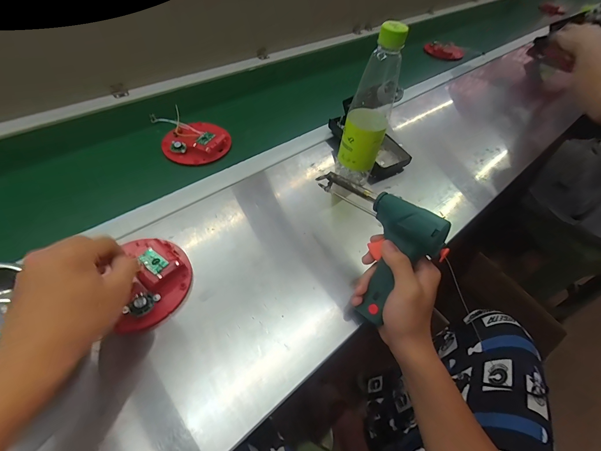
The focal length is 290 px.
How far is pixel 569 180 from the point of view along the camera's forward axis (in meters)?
0.80

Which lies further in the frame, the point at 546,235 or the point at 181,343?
the point at 546,235

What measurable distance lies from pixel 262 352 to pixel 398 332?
0.15m

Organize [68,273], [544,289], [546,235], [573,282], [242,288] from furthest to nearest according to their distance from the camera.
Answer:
1. [544,289]
2. [573,282]
3. [546,235]
4. [242,288]
5. [68,273]

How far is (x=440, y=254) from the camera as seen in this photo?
31.2cm

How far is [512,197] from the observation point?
93.5 centimetres

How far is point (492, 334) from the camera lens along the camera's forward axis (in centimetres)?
48.6

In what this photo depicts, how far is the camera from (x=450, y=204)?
497 millimetres

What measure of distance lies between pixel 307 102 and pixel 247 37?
2.751ft

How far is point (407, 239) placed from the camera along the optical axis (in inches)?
12.59

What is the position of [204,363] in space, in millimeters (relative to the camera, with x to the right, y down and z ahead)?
(-105, 150, 313)

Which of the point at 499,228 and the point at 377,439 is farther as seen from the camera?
the point at 499,228

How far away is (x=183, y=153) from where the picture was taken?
51.6 centimetres

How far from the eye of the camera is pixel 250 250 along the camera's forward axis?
403 mm

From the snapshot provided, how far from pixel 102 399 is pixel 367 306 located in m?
0.33

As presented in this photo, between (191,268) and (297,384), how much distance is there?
0.636 ft

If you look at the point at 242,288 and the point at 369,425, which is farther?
the point at 369,425

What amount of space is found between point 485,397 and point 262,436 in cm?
32.1

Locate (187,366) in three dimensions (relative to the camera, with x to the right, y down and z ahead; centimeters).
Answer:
(-12.2, 15.3, 30.9)

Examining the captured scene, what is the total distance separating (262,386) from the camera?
0.997 feet

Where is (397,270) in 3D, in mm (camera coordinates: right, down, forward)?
(105, 49, 308)

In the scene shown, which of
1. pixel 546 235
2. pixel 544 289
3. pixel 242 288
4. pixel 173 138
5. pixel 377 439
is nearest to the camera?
pixel 242 288

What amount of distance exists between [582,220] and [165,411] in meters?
1.10
